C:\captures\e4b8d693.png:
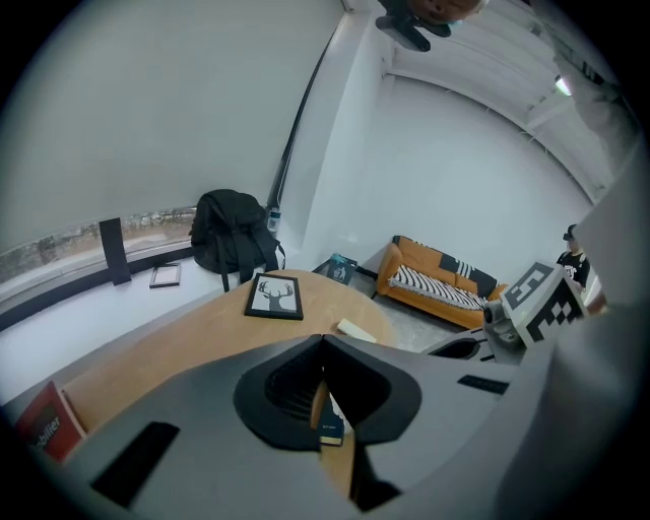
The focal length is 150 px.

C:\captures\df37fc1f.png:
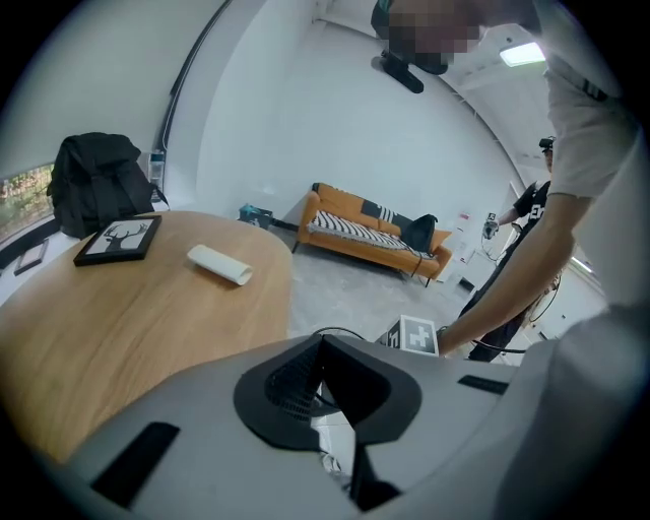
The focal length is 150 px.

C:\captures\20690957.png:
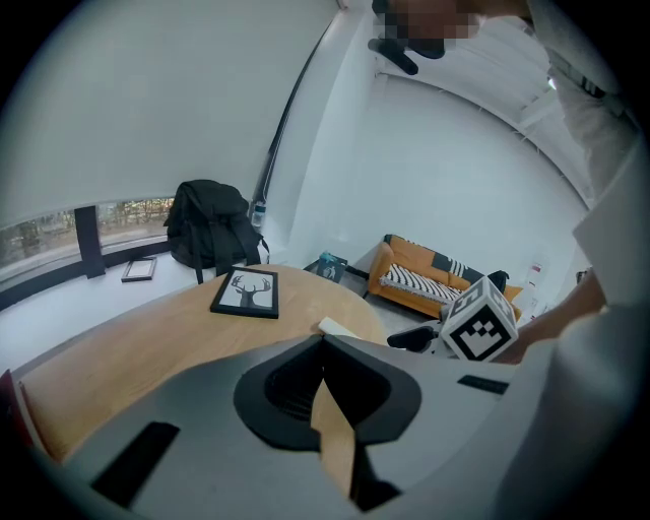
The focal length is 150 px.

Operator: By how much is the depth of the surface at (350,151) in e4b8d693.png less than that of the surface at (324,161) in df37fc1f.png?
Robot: 33.3 cm.
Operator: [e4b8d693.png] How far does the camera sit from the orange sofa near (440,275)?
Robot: 139.8 cm.
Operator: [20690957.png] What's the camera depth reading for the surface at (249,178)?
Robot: 78.1 cm.
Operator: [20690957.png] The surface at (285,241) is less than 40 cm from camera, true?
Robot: Nope.
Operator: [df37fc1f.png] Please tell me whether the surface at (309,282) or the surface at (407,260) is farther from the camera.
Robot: The surface at (407,260).
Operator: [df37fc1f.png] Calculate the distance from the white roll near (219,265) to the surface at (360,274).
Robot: 131.9 cm.
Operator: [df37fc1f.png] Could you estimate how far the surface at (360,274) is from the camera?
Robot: 141.4 cm.
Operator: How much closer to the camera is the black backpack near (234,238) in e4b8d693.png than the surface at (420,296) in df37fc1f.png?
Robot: 91.0 cm.
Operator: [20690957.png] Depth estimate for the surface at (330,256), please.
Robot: 139.4 cm.
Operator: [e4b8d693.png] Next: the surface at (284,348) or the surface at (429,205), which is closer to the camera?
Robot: The surface at (284,348).
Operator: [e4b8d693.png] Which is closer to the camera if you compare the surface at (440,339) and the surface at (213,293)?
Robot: The surface at (213,293).
